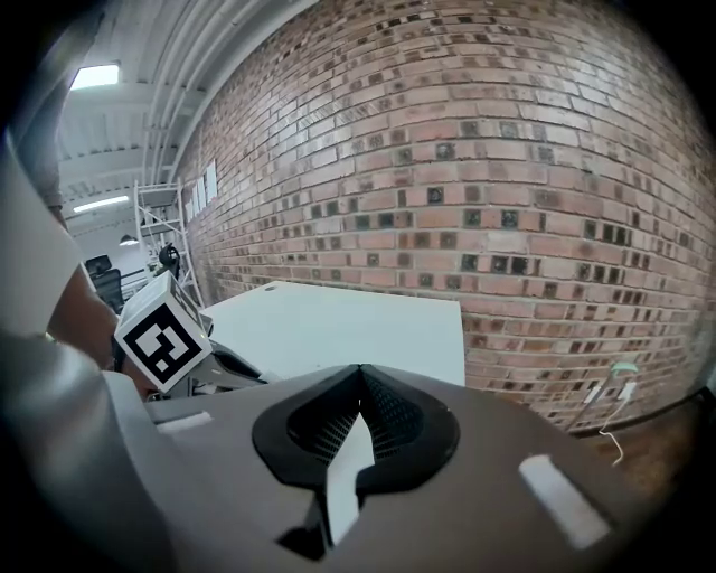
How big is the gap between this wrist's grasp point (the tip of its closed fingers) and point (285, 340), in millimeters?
281

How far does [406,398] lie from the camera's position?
0.213 feet

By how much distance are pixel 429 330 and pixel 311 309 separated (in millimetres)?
319

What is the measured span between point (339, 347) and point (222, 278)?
1.475 metres

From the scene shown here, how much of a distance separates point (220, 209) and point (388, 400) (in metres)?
1.437

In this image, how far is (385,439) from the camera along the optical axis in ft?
0.247

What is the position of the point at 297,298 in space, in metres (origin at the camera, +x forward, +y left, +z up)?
(0.566, 0.219, -0.053)

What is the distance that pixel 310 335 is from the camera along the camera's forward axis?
34.8cm

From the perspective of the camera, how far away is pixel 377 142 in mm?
414

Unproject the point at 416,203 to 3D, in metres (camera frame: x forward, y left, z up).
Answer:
(0.427, -0.157, 0.221)

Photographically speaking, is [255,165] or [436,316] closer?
[436,316]

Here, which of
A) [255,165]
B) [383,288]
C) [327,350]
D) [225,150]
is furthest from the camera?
[225,150]

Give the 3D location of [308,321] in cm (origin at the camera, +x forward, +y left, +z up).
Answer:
(40.7, 13.0, -9.7)

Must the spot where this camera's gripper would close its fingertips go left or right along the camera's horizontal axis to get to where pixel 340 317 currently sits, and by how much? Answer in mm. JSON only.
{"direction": "left", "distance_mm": 41}

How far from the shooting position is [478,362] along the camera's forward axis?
0.468 meters

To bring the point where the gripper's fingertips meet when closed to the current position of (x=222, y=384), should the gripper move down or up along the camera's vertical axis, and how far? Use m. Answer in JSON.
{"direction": "down", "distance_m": 0.054}

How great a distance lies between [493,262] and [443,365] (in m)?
0.323

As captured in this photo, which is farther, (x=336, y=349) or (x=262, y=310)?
(x=262, y=310)

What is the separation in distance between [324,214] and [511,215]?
569 mm

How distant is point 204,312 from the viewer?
48.1cm

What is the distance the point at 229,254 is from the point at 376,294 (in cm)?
111.5

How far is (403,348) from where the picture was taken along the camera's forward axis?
0.938 ft

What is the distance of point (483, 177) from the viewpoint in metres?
0.327

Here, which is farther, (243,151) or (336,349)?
(243,151)

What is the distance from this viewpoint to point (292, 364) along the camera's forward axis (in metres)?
0.264

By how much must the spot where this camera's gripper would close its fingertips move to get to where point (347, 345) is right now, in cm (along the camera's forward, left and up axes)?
(20.4, 1.7, -6.6)

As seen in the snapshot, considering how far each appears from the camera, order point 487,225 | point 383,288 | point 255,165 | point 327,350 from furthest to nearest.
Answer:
point 255,165 > point 383,288 > point 487,225 > point 327,350
